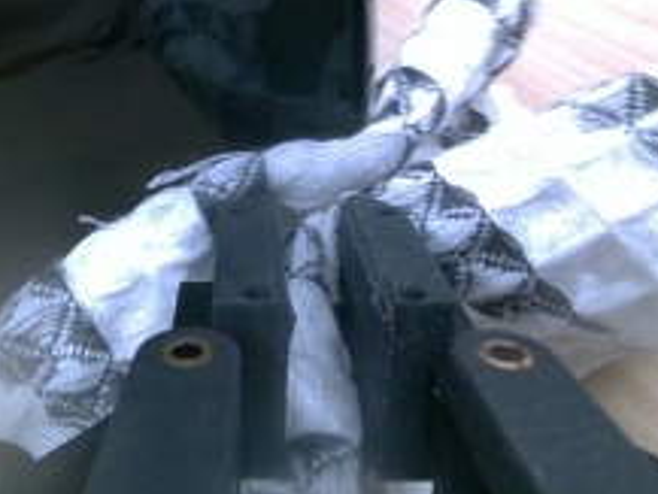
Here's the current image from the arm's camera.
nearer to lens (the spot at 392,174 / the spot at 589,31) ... the spot at 392,174
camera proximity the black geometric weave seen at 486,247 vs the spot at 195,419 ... the spot at 195,419
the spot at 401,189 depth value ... 10.8 cm
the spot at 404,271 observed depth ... 8.2 cm
